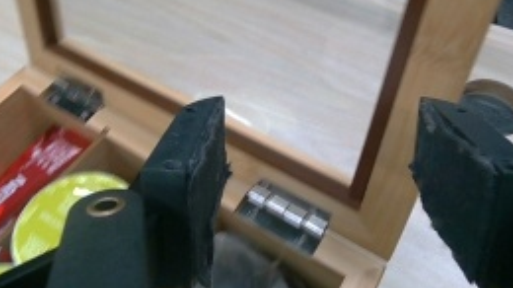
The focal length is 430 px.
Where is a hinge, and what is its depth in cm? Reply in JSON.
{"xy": [273, 208], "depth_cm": 18.6}
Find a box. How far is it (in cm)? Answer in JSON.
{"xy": [366, 196], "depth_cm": 16.3}
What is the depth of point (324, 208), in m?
0.177
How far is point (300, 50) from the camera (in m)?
0.349
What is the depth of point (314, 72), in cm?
33.3
